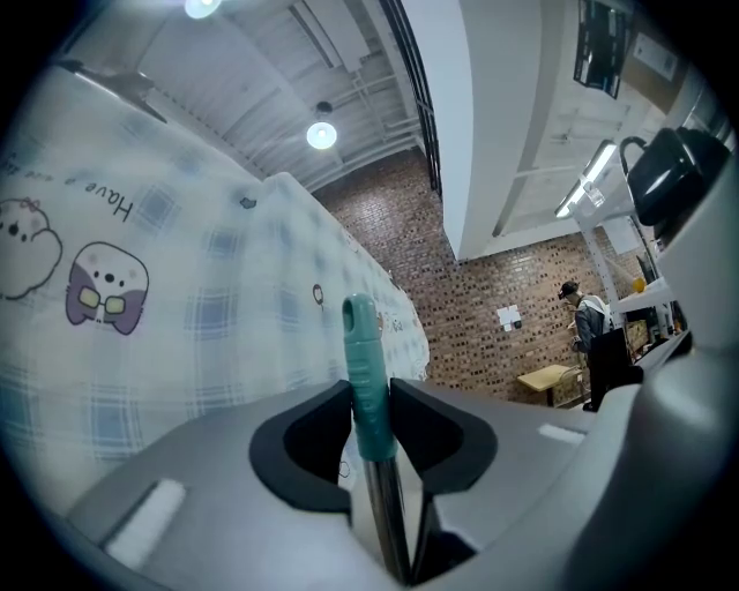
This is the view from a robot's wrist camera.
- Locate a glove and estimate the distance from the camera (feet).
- I can't tell, because I don't see any glove.
